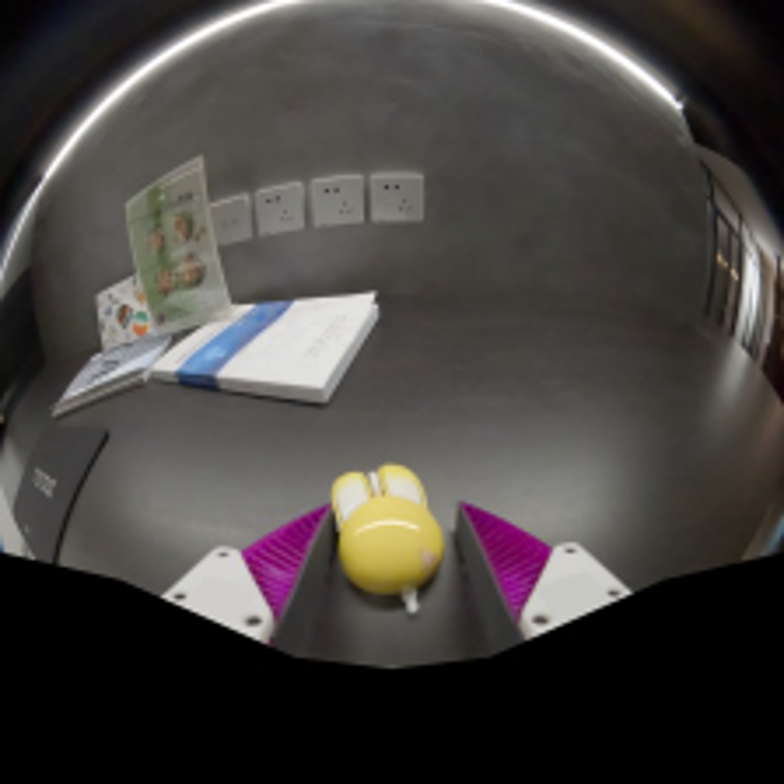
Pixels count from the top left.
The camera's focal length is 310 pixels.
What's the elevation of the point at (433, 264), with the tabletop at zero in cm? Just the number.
6.7
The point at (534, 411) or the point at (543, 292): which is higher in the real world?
point at (543, 292)
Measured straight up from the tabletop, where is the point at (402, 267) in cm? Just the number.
6.1
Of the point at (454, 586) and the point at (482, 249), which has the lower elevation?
point at (454, 586)
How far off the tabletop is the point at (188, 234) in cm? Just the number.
18.8
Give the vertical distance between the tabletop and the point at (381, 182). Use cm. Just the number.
22.0
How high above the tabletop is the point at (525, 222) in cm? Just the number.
16.3
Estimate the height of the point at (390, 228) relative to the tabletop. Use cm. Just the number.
13.5
